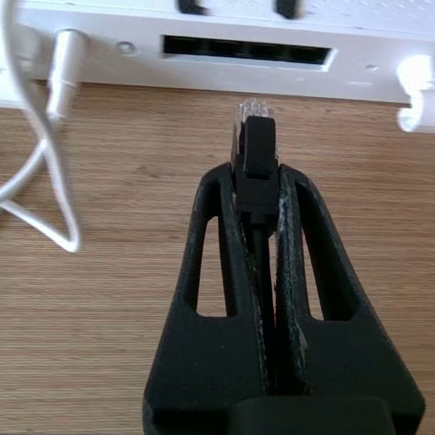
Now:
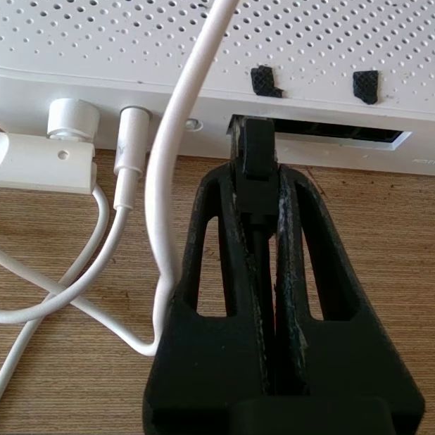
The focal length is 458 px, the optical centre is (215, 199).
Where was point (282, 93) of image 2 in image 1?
[206, 11]
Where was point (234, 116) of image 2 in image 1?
[165, 37]
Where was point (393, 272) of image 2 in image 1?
[325, 188]
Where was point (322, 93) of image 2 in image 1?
[244, 10]
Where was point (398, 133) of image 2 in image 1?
[325, 52]
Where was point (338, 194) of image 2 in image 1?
[275, 118]
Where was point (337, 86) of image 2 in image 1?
[259, 4]
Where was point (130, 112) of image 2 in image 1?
[66, 35]
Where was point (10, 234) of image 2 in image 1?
out of view
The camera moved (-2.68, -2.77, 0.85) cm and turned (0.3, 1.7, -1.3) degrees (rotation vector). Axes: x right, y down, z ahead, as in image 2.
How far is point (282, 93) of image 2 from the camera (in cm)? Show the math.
Same point in image 1: (206, 11)
Lens distortion: small
Corrected for the turn = (206, 11) rotated by (-0.3, -1.7, 1.3) degrees = (197, 13)
Parallax in x = 197 − 282 = -85 px
Pixels from centre = 197 − 215 = -18 px
Depth = (focal length × move right − pixels from centre × move ahead) / parallax = (458 × (-2.68) − (-18) × 0.85) / (-85) = (-1227.44 − (-15.3)) / (-85) = -1212.14 / (-85) = 14.3 cm
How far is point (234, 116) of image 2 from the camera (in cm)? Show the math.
Same point in image 1: (165, 37)
Lens distortion: small
Corrected for the turn = (165, 37) rotated by (-0.3, -1.7, 1.3) degrees = (155, 38)
Parallax in x = 155 − 234 = -79 px
Pixels from centre = 155 − 215 = -60 px
Depth = (focal length × move right − pixels from centre × move ahead) / parallax = (458 × (-2.68) − (-60) × 0.85) / (-79) = (-1227.44 − (-51)) / (-79) = -1176.44 / (-79) = 14.9 cm
